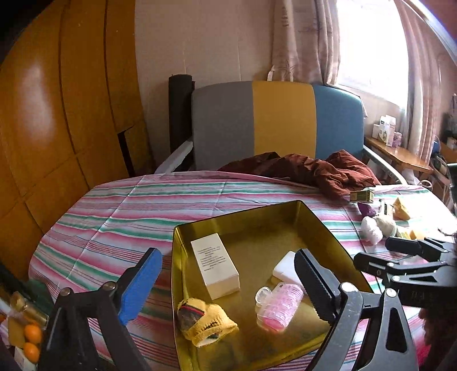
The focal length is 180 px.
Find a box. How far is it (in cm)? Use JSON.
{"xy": [219, 273], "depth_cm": 23.9}
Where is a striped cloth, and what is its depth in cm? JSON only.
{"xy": [103, 235], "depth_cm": 39.3}
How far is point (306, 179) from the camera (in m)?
0.487
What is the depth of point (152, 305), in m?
0.243
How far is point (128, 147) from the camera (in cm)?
106.5
